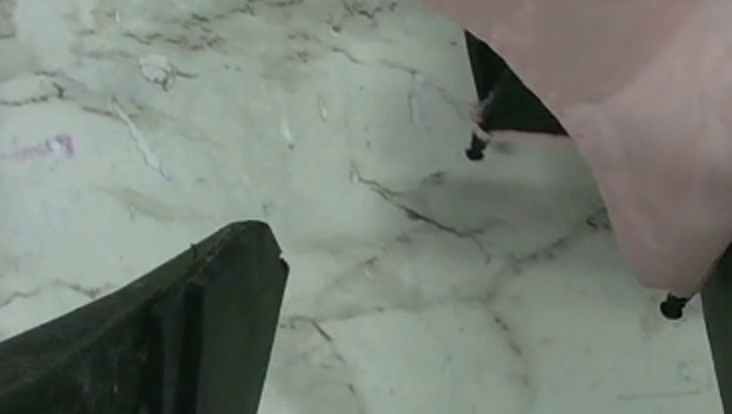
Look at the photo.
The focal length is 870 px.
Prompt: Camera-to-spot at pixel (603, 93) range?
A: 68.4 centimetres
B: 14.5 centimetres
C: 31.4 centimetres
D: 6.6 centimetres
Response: B

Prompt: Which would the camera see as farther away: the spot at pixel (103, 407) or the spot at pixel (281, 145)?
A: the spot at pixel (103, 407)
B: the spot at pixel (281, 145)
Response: B

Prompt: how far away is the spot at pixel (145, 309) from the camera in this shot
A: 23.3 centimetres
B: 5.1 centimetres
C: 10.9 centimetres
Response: C

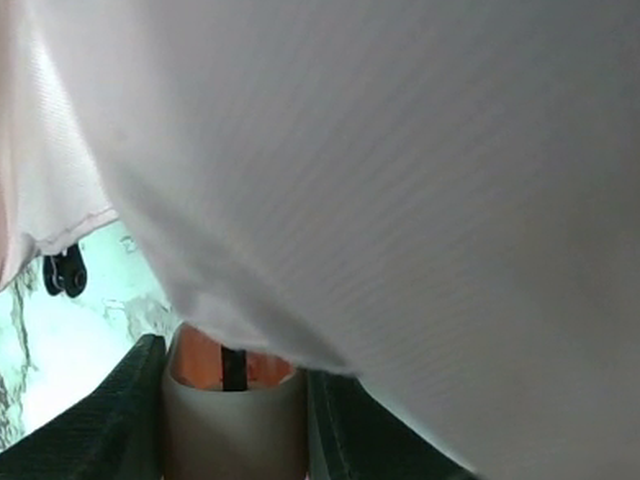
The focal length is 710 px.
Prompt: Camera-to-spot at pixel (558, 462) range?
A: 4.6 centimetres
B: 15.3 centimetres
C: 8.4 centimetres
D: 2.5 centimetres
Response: B

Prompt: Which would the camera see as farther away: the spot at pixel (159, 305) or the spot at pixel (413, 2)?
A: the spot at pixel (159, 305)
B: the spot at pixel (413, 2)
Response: A

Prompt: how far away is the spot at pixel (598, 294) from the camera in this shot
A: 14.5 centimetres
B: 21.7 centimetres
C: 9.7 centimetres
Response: A

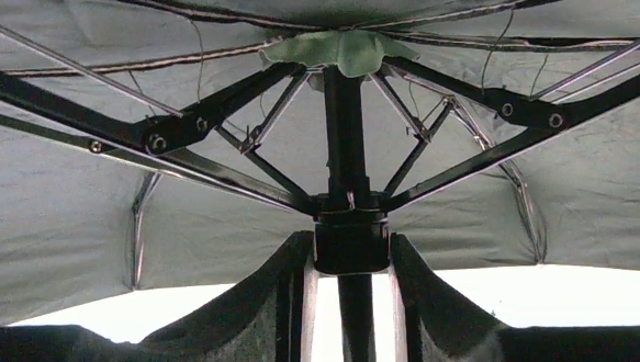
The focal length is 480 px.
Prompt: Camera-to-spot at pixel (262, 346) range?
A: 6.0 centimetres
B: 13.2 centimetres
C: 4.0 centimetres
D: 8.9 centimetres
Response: D

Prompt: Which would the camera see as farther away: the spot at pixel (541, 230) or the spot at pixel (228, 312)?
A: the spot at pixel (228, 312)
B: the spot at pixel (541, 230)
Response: B

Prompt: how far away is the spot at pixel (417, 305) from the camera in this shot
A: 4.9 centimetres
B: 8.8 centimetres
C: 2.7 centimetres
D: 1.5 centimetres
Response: B

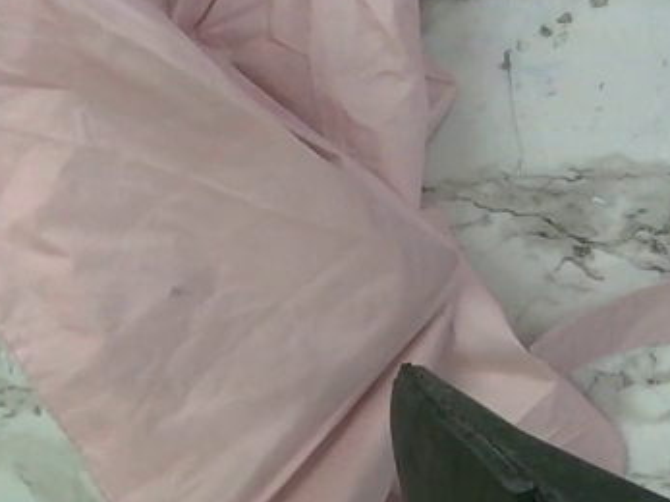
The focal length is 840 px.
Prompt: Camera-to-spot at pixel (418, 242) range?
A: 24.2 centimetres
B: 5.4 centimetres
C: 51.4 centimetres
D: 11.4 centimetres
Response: A

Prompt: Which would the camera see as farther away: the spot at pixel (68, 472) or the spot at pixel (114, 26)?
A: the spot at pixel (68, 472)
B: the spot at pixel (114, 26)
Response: A

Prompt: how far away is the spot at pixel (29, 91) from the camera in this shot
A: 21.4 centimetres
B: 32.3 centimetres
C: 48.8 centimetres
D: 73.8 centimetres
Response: A

